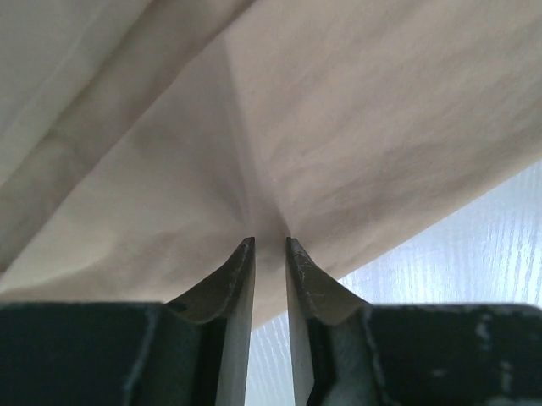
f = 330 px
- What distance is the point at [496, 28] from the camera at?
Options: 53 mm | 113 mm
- 113 mm
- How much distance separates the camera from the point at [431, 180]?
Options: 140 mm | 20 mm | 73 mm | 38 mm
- 140 mm
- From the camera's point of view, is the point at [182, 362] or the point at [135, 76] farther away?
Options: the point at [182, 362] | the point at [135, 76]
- the point at [135, 76]
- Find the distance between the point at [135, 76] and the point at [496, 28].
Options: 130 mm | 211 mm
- 130 mm
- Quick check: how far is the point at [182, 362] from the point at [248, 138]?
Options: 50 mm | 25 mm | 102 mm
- 102 mm
